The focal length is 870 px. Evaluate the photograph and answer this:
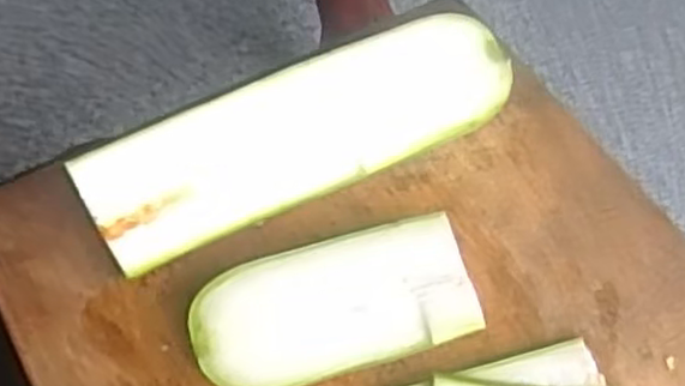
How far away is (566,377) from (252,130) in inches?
7.18

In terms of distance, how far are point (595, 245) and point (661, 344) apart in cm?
5.9

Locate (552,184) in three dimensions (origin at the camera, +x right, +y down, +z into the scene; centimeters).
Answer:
(10.9, -0.5, 44.3)

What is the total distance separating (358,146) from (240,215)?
0.206 ft

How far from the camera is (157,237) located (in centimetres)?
39.8

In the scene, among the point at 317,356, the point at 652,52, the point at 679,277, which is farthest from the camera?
the point at 652,52

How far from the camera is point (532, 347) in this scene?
38.9 cm

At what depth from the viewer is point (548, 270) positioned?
0.42 meters

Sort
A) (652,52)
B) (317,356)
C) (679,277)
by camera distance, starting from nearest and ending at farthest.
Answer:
1. (317,356)
2. (679,277)
3. (652,52)

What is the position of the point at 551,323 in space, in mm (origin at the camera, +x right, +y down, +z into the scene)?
(97, 61, 399)

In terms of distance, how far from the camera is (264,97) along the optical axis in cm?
41.9

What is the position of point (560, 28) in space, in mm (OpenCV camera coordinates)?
(274, -208, 1077)

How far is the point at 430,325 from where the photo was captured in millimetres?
375

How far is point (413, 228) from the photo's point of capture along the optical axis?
1.317ft

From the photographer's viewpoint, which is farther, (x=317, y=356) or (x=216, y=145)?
(x=216, y=145)

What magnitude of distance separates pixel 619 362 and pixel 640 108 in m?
0.68

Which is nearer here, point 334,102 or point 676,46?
point 334,102

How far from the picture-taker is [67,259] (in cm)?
42.9

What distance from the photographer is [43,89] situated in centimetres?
102.9

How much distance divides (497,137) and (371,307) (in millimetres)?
133

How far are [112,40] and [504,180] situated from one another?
2.405 ft

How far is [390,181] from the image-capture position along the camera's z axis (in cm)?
44.4
